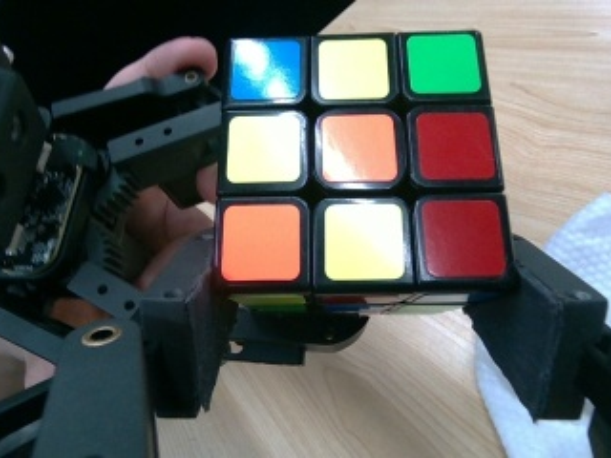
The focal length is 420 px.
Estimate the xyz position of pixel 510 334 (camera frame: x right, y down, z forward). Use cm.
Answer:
(4.1, 2.1, 8.0)

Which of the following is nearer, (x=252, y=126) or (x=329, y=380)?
(x=252, y=126)

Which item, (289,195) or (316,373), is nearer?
(289,195)

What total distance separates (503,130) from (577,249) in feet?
0.38

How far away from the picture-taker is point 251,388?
0.756ft

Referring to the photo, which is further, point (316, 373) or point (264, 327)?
point (316, 373)

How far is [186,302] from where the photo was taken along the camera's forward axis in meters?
0.07

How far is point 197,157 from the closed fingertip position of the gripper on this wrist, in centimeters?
6.9

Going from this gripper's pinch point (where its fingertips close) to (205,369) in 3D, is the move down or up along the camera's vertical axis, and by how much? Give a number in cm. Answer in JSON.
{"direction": "down", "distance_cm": 1.9}

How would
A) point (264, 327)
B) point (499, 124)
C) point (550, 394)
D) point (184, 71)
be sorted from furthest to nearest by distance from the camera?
point (499, 124)
point (184, 71)
point (264, 327)
point (550, 394)

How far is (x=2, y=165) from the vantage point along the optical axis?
0.332 ft

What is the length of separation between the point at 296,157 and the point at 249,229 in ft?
0.06

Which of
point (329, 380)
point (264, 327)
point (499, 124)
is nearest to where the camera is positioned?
point (264, 327)

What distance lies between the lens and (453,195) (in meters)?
0.08

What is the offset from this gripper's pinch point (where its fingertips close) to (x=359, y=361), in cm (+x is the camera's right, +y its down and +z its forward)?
(1.6, 6.1, 9.7)

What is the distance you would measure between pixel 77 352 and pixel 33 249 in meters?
0.07

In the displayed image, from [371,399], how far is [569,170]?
160 mm

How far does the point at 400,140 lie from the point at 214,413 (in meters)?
0.20

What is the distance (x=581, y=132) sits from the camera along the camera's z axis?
0.23 metres

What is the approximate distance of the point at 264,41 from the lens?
0.09 metres

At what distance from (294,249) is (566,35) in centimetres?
31.6

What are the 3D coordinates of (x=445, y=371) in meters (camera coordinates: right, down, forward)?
(0.064, 0.065, 0.186)

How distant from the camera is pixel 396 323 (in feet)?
0.70

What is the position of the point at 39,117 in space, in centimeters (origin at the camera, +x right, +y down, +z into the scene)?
(-7.4, -3.1, 11.7)

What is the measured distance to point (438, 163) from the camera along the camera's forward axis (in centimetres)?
7.8

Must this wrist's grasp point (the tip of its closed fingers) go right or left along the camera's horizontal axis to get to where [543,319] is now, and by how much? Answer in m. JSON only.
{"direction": "right", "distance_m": 0.028}

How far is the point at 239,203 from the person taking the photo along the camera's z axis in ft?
0.26
